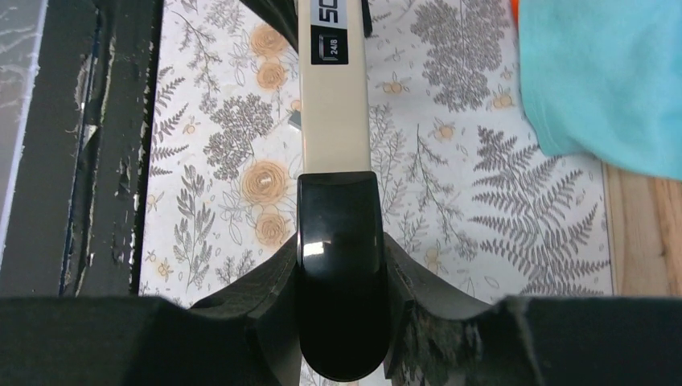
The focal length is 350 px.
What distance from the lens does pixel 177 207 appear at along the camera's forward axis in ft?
1.000

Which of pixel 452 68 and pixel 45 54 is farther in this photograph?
pixel 45 54

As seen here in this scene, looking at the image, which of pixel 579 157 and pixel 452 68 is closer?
pixel 579 157

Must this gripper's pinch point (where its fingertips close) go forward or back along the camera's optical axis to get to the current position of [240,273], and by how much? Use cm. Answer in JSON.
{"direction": "forward", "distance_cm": 13.7}

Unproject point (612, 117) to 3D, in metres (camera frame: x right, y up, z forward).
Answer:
(0.192, 0.057, 0.247)

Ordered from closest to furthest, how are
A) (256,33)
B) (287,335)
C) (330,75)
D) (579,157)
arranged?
1. (287,335)
2. (330,75)
3. (579,157)
4. (256,33)

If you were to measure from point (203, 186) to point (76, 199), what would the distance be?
0.389 ft

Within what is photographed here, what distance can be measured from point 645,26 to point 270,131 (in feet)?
0.972

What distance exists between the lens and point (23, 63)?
35.4 cm

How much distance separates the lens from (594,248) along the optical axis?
26.7 centimetres

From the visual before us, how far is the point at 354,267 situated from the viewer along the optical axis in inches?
4.31

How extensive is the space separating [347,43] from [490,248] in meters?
0.212

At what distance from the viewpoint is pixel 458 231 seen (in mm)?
279

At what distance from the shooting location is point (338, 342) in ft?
0.348

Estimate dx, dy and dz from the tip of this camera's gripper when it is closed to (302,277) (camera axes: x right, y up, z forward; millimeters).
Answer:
(-12, -7, -40)

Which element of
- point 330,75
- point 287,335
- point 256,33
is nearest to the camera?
point 287,335

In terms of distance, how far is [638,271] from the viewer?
235mm

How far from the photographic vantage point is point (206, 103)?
0.328 metres

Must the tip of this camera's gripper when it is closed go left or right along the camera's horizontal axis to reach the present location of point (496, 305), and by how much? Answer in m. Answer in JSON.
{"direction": "right", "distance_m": 0.019}

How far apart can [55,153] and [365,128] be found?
1.136ft

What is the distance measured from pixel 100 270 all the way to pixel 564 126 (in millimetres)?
396

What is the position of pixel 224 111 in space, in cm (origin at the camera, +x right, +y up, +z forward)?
(-11.2, 8.0, 32.4)

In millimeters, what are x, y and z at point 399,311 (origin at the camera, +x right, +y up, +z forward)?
(14, -30, 91)

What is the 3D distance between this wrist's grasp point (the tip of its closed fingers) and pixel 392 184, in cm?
15.3

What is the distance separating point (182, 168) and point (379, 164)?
177 mm

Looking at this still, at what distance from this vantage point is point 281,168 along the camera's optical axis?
1.002 feet
